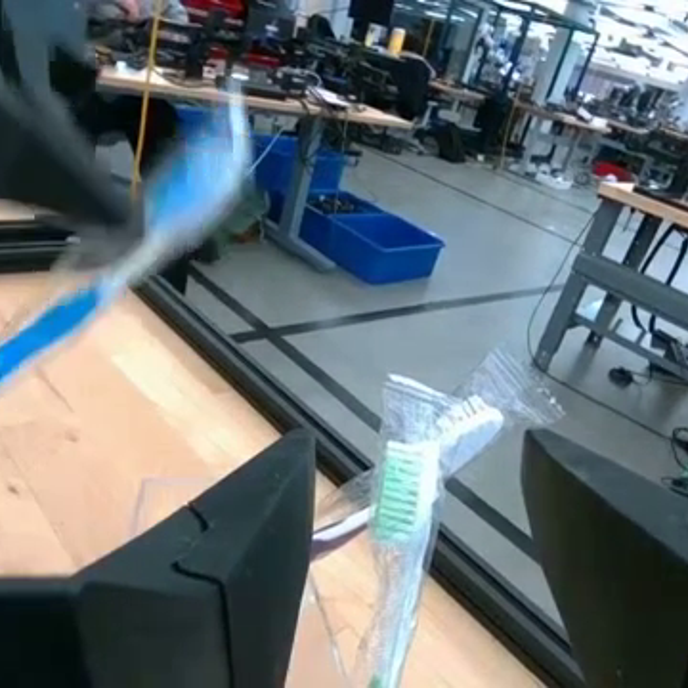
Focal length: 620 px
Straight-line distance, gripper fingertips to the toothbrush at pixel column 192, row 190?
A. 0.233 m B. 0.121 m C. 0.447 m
B
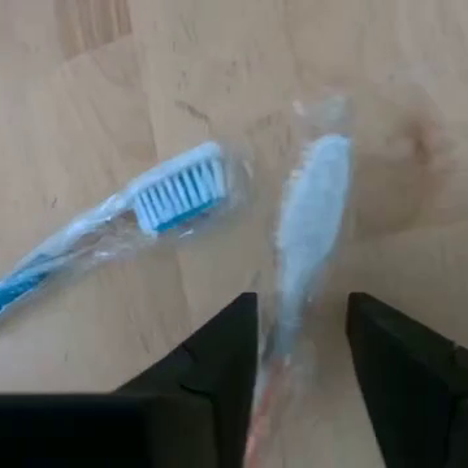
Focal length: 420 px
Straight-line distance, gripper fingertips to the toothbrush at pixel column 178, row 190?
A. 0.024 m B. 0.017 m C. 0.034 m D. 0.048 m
D
